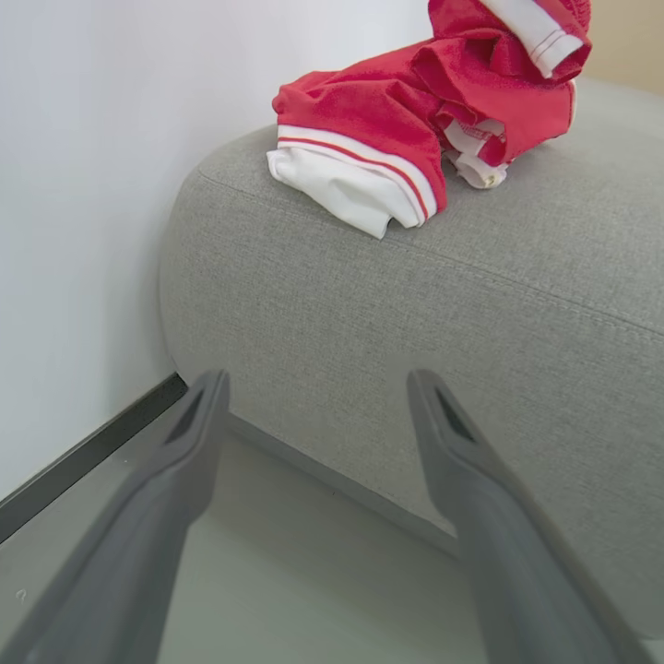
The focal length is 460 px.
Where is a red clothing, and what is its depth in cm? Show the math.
Location: (401, 119)
Edges: (406, 47), (489, 188)
Size in pixels = √((489 − 406)² + (188 − 47)²) = 164 px
Real size ≈ 11.2 cm
Depth = focal length × real size ÷ size in pixels = 460 × 11.2 ÷ 164 = 31.4 cm
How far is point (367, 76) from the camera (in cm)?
30.9
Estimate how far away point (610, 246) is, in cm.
27.8
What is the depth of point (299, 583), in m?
0.432
